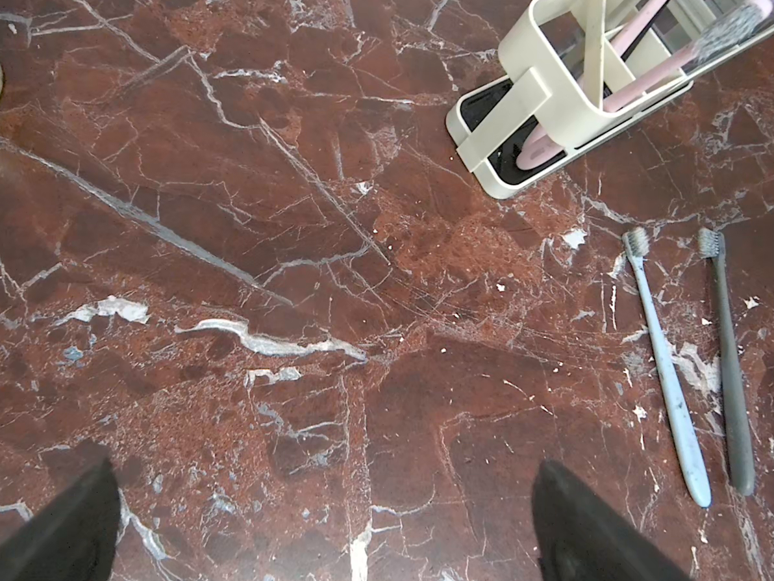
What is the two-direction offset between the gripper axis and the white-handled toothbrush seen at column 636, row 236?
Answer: 244 millimetres to the right, 64 millimetres down.
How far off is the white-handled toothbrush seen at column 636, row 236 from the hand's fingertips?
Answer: Approximately 350 millimetres.
